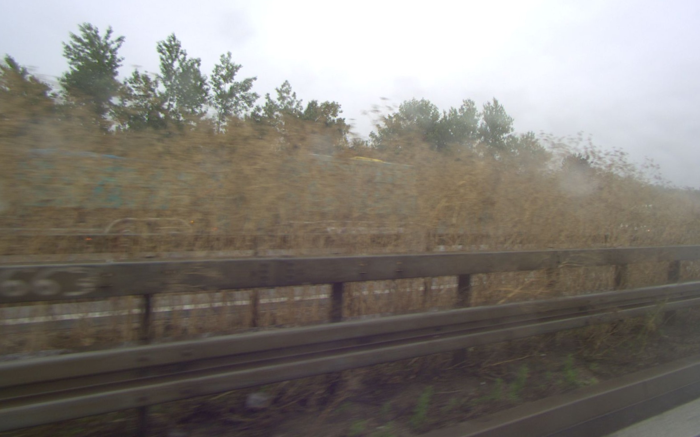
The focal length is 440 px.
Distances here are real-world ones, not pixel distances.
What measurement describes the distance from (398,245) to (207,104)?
2.15m

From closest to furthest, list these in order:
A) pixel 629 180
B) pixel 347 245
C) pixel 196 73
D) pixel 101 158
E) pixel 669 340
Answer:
pixel 101 158 < pixel 196 73 < pixel 347 245 < pixel 669 340 < pixel 629 180

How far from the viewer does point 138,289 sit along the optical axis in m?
2.46

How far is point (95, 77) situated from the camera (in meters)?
3.30

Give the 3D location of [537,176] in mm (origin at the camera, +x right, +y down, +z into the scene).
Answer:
(2104, -451, 4941)

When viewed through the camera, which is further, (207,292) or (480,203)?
(480,203)

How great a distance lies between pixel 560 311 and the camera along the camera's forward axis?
4.20 meters

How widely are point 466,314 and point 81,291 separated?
2748mm

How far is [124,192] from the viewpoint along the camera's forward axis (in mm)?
2837

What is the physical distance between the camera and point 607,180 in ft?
18.5

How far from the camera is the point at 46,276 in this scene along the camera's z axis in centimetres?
228

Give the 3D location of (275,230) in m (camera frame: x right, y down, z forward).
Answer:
(-0.53, 0.08, 3.10)

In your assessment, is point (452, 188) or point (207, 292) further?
point (452, 188)

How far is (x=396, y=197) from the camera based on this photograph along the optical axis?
3.86 metres

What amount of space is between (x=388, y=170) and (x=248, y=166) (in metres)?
1.20

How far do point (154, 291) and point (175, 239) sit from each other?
0.45m

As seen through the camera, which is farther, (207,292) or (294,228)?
(294,228)

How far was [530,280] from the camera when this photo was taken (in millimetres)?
4107

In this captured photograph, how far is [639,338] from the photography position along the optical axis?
208 inches

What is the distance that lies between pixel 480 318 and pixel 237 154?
7.87 ft

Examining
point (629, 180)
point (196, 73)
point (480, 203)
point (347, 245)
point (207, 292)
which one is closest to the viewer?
point (207, 292)

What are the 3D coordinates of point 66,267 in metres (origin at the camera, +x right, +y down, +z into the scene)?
(-1.52, 0.25, 2.33)

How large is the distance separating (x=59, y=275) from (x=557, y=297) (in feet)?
12.0
